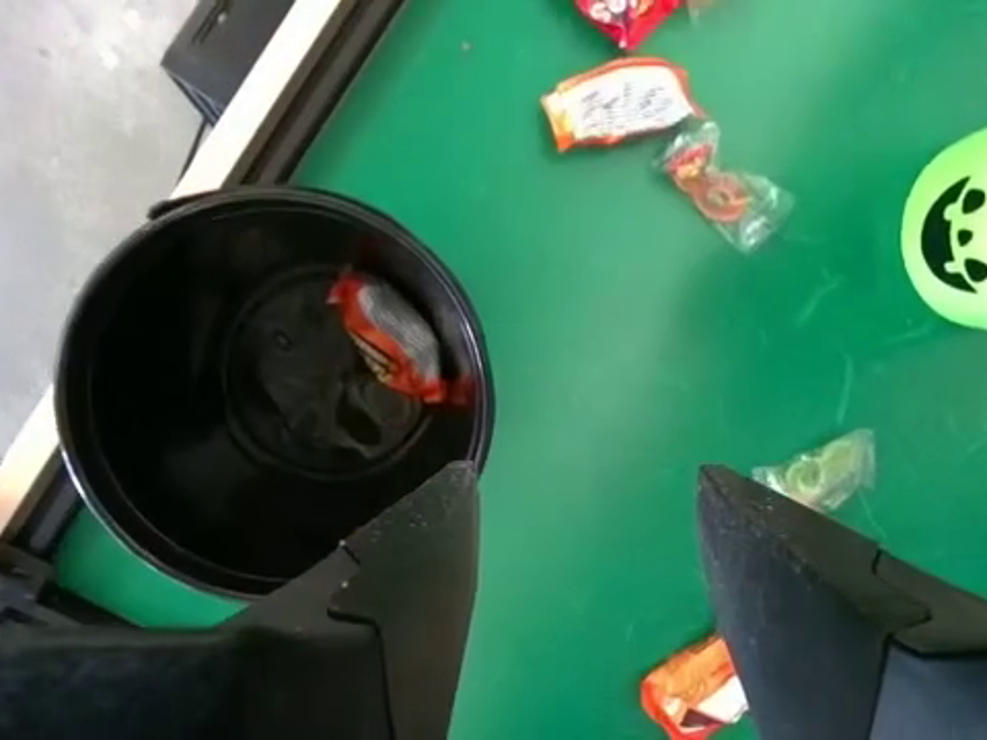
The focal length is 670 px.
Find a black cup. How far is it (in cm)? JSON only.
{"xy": [229, 479], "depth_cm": 31.0}
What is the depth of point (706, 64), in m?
0.355
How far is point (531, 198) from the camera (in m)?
0.350
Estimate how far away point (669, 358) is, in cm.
36.8
